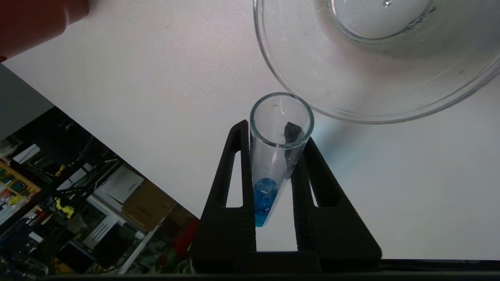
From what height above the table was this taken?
~0.142 meters
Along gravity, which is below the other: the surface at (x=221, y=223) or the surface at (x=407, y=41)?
the surface at (x=407, y=41)
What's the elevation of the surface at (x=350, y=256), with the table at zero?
~0.110 meters
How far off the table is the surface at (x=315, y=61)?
~0.018 meters
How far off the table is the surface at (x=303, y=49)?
~0.020 meters
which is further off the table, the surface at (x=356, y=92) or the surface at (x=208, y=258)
the surface at (x=208, y=258)
